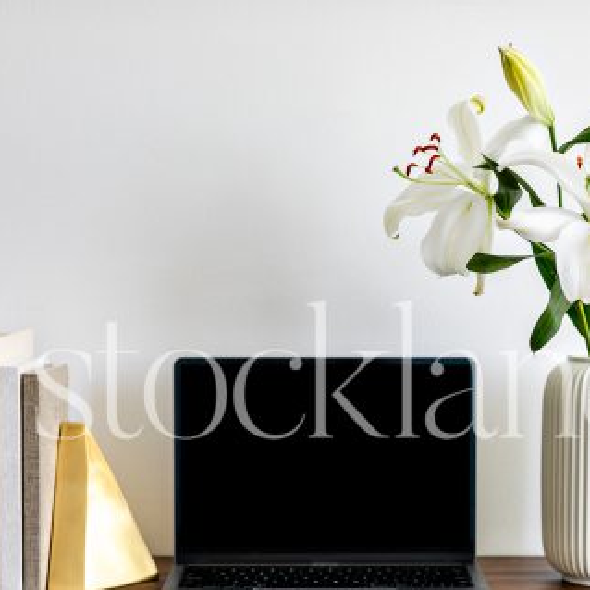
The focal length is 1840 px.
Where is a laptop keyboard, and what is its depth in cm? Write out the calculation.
Pixel: (328, 579)
Edges: (180, 583), (468, 576)
Apparent size = √((468 − 180)² + (583 − 576)²) = 288 px
Actual size ≈ 28.3 cm
Depth = focal length × actual size / apparent size = 1840 × 28.3 / 288 = 180.8 cm
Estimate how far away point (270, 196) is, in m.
1.94
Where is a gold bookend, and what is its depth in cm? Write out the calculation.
Pixel: (91, 522)
Edges: (73, 422), (104, 589)
Apparent size = √((104 − 73)² + (589 − 422)²) = 170 px
Actual size ≈ 16.6 cm
Depth = focal length × actual size / apparent size = 1840 × 16.6 / 170 = 179.7 cm
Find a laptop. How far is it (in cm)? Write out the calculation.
Pixel: (322, 489)
Edges: (174, 489), (474, 492)
Apparent size = √((474 − 174)² + (492 − 489)²) = 300 px
Actual size ≈ 30.1 cm
Depth = focal length × actual size / apparent size = 1840 × 30.1 / 300 = 184.6 cm
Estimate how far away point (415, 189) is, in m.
1.78
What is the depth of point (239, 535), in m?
1.85
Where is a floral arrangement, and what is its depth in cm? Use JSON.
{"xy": [557, 230], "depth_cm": 171.7}
